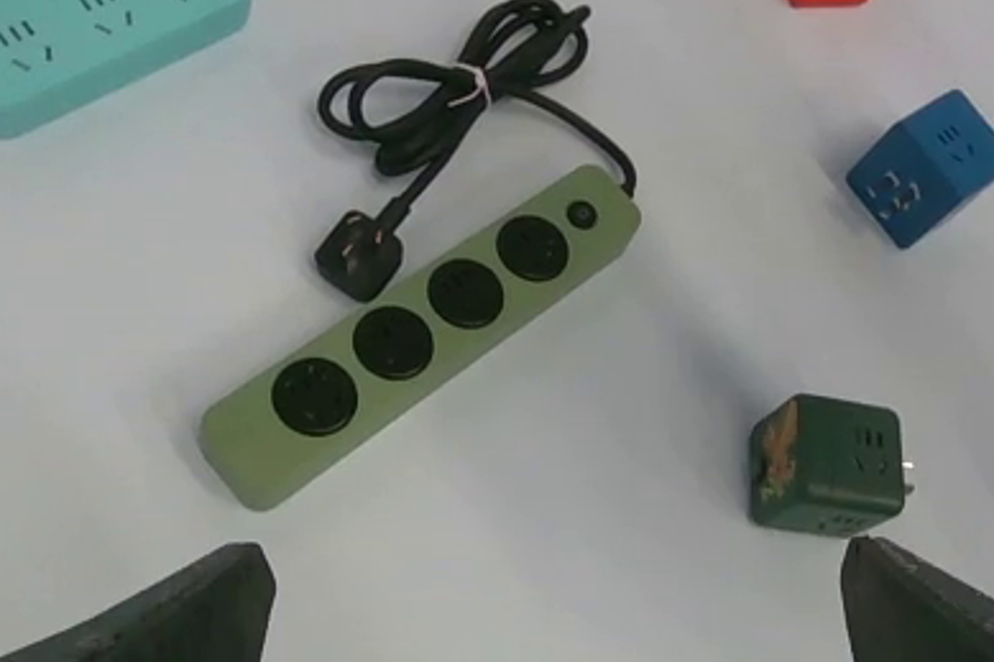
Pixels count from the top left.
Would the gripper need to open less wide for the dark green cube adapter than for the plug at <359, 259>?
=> no
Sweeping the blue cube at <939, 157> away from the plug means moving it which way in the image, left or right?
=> right
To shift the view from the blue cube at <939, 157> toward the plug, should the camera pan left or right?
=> left
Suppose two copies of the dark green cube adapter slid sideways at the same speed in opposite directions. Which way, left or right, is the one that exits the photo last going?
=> left
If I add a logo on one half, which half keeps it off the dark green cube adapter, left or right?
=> left
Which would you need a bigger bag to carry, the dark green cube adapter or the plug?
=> the dark green cube adapter
